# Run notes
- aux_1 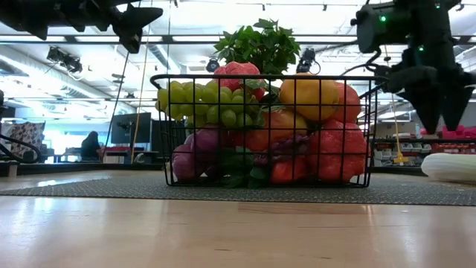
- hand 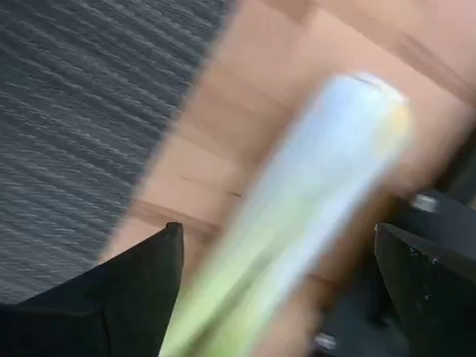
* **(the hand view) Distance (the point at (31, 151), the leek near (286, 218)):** 13.9 centimeters
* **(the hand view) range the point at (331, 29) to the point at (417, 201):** 11.0 centimeters
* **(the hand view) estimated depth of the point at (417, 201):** 18.3 centimeters
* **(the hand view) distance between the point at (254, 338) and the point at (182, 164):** 11.6 centimeters
